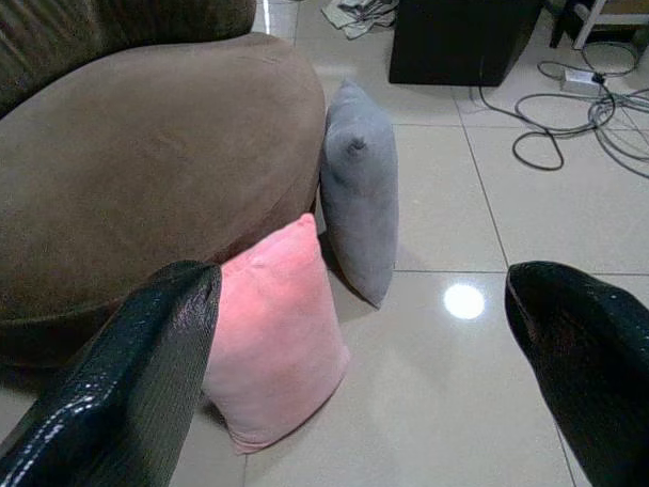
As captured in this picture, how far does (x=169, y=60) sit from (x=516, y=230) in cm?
85.5

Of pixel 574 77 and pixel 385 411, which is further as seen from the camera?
pixel 574 77

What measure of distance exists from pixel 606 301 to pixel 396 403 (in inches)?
30.94

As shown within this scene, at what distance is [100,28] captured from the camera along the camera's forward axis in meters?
0.853

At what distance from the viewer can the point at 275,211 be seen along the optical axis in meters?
0.663

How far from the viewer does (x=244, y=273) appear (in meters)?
0.573

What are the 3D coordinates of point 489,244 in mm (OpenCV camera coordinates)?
(391, 2, 1026)

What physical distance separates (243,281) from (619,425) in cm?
52.3

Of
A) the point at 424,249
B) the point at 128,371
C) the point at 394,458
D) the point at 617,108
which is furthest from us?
the point at 617,108

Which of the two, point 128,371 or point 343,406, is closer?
point 128,371

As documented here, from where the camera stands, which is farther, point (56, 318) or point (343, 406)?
point (343, 406)

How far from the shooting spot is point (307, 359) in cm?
63.7

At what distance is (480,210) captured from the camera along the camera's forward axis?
1092 mm

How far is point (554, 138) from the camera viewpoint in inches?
49.85

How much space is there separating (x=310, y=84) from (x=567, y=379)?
2.630 feet

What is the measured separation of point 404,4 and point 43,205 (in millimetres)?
1115

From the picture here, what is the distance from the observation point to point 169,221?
0.570 meters

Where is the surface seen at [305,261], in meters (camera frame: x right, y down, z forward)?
(-0.026, 0.024, 0.597)

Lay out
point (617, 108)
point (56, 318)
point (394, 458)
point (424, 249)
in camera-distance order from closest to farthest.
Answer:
point (56, 318) → point (394, 458) → point (424, 249) → point (617, 108)

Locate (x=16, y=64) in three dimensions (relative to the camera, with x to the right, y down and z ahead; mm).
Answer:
(-533, -310, 759)

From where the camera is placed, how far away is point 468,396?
2.652 ft

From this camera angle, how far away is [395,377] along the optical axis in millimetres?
830

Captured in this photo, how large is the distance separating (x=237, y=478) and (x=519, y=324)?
752mm
